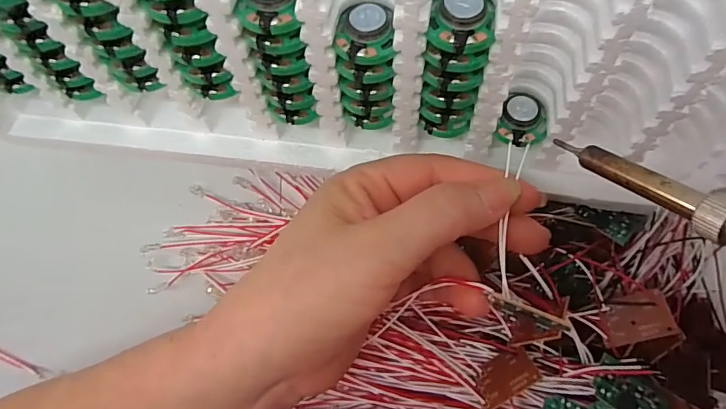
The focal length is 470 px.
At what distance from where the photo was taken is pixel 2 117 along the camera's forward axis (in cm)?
23.7

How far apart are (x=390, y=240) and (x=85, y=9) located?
13.2cm

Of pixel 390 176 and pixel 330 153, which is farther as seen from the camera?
pixel 330 153

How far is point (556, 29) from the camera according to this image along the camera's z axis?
170mm

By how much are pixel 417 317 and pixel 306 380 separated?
7.3cm

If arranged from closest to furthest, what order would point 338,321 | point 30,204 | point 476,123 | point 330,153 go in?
point 338,321
point 476,123
point 330,153
point 30,204

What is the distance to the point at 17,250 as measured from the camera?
0.431m

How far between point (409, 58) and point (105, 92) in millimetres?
140

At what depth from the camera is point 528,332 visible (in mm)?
192

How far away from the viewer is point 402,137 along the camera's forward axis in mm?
213

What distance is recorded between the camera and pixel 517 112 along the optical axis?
0.199 m

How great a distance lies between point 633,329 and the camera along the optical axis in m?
0.198

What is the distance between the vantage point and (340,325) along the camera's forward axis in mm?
170

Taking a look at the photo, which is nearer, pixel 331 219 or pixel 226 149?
pixel 331 219

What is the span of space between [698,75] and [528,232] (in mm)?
80

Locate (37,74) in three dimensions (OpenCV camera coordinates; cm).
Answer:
(-14.1, -5.7, 21.1)

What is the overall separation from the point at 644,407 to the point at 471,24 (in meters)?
0.164

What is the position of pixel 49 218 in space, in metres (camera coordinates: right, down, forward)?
(-0.281, 0.011, 0.445)

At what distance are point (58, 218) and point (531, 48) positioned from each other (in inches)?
17.46

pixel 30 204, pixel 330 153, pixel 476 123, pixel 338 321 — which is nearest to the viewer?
pixel 338 321

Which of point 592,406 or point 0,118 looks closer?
point 592,406

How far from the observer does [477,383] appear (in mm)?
211

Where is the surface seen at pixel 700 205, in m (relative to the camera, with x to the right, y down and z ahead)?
(0.090, 0.000, 0.122)
